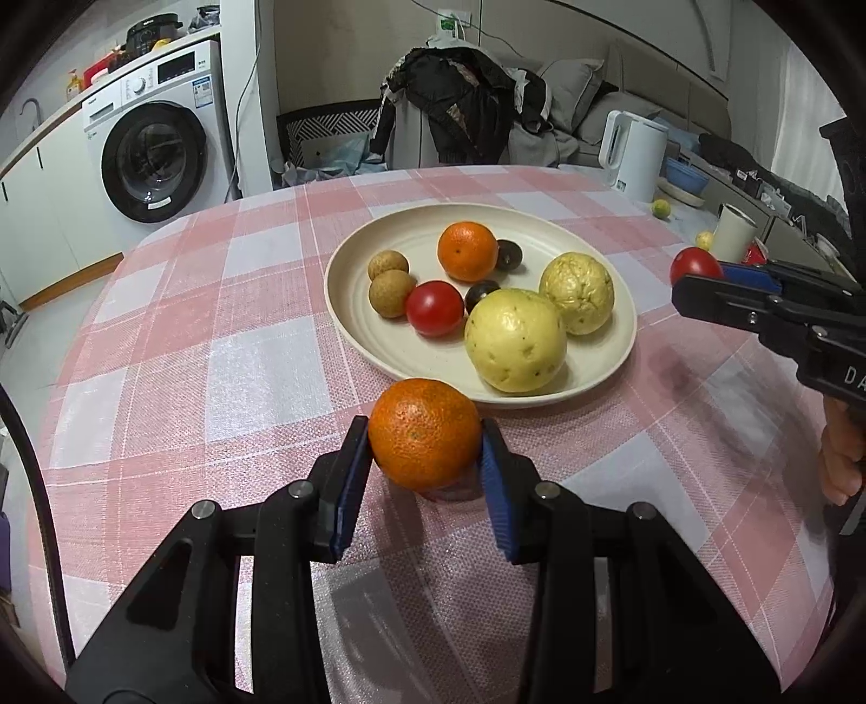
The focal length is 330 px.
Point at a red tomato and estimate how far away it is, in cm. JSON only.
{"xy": [434, 306], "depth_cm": 17.5}
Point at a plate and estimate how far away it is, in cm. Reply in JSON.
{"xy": [389, 345], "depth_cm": 18.6}
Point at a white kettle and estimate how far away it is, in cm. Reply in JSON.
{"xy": [632, 145], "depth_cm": 61.3}
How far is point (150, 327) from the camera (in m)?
0.198
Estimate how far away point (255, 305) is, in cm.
21.6
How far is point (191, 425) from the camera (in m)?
0.146
